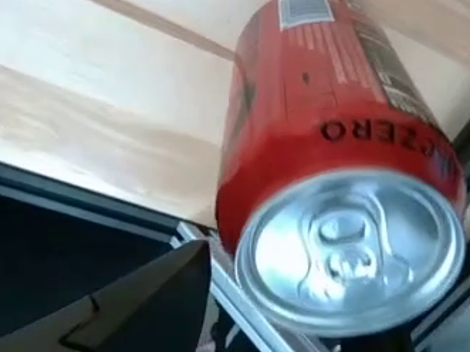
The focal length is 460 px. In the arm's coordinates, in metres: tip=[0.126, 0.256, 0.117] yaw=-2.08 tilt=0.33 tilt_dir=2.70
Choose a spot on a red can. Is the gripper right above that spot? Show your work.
Red can: pixel (332, 138)
Where the gripper would land: (347, 260)
Gap right in the picture ≈ -0.004 m
Gap up in the picture ≈ 0.028 m
Picture right, in the arm's axes = (cos(yaw), sin(yaw)) = (cos(-2.08), sin(-2.08)) = (-0.487, -0.873)
Picture up, in the arm's axes = (-sin(yaw), cos(yaw)) = (0.873, -0.487)
Move = gap right * picture right + gap up * picture up = -0.004 * (-0.487, -0.873) + 0.028 * (0.873, -0.487) = (0.026, -0.010) m
Target = tip + move = (0.126, 0.256) + (0.026, -0.010) = (0.152, 0.246) m
Length of the move = sqrt(0.026^2 + (-0.010)^2) = 0.028 m
Lined up (within 0.02 m)? 0.028 >= 0.02, so no
